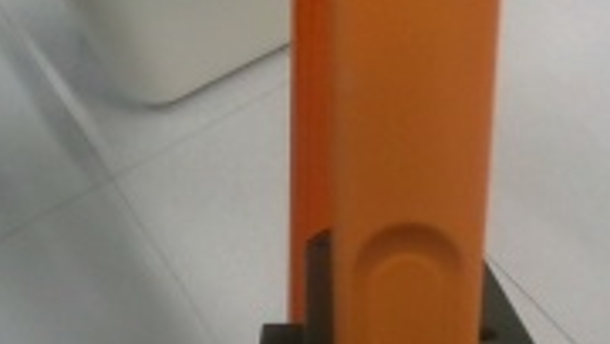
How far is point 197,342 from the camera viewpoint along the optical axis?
0.795 feet

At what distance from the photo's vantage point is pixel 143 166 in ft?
0.968

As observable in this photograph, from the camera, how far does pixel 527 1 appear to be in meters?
0.327

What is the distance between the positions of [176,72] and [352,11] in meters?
0.246

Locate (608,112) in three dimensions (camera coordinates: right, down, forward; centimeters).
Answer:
(11.6, -2.2, 28.2)

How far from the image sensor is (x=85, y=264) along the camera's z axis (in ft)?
0.880

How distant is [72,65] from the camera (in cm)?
33.9

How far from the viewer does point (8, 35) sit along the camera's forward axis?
1.177ft

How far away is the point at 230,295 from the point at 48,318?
0.215ft

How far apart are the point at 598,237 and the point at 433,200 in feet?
0.677

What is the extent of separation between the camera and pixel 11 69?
13.51 inches

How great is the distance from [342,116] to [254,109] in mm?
247

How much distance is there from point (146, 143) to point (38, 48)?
8.8 cm

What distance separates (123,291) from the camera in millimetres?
259

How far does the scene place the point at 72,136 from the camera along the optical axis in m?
0.311

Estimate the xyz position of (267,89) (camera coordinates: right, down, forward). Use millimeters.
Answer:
(-15, -34, 314)

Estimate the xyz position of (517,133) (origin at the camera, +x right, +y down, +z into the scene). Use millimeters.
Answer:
(81, -14, 282)
